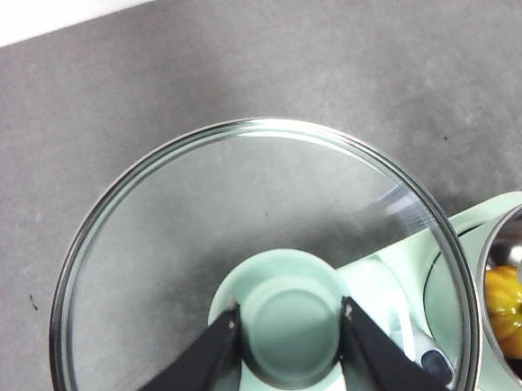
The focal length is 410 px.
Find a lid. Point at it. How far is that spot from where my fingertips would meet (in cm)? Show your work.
Where the fingertips would meet: at (294, 314), depth ≈ 12.3 cm
Lid: at (235, 191), depth ≈ 43.1 cm
Ahead = object depth − fingertip depth = 43.1 − 12.3 = 30.8 cm
Right of the fingertips ≈ -6.0 cm
Down from the fingertips ≈ -5.6 cm
Straight-line distance = √(ahead² + right² + down²) = √(30.8² + (-6.0)² + (-5.6)²) = 31.9 cm
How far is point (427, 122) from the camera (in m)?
0.471
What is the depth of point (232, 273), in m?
0.124
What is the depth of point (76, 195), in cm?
41.1
